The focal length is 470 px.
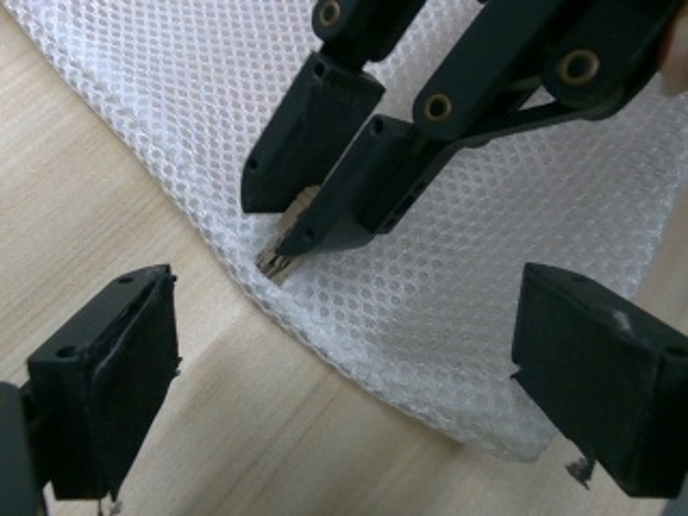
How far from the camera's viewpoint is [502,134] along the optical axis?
91mm

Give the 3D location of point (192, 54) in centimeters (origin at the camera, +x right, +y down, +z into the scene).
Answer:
(-5.3, -7.1, 15.9)

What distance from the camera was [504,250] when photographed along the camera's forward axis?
13.6cm

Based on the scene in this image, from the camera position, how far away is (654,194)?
139 millimetres

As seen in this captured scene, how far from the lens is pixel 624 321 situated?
0.071 m

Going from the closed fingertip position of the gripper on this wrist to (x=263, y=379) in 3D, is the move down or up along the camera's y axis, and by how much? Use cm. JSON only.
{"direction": "down", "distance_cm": 2.4}

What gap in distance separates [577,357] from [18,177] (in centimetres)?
15.6

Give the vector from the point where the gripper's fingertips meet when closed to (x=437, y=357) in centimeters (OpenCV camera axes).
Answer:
(2.3, 1.8, 0.9)

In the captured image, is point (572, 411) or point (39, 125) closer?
point (572, 411)

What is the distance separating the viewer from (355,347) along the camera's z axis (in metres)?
0.123

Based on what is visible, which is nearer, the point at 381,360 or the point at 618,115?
the point at 381,360

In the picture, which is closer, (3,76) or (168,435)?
(168,435)

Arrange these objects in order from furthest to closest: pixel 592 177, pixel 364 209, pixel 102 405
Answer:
pixel 592 177 → pixel 364 209 → pixel 102 405

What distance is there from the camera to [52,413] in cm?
6.2

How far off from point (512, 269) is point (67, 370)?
10.8 cm

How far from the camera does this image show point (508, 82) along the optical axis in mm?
84

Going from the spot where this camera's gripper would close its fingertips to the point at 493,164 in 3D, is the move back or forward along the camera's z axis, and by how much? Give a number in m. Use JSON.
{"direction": "forward", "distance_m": 0.032}

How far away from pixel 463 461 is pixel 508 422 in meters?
0.015

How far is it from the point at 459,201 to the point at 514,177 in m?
0.019

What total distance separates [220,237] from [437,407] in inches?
2.91

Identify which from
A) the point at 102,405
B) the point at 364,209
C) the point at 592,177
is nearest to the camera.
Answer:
the point at 102,405

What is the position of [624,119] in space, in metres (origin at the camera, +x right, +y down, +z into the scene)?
(0.086, -0.043, 0.149)

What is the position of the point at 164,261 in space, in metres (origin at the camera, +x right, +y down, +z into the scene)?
(-0.051, 0.001, 0.130)

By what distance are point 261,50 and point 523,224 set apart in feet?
0.343

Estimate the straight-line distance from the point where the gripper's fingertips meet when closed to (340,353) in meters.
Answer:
0.019

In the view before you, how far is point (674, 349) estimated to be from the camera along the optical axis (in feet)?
0.211

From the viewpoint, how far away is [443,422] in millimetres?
116
